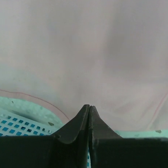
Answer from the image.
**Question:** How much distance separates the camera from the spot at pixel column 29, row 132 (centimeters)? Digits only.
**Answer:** 23.8

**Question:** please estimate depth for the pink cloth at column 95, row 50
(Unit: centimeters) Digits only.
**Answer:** 17.8

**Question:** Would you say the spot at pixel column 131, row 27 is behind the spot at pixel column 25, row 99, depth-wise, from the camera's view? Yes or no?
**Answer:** no

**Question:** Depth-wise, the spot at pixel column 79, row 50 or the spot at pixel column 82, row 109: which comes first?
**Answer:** spot at pixel column 82, row 109

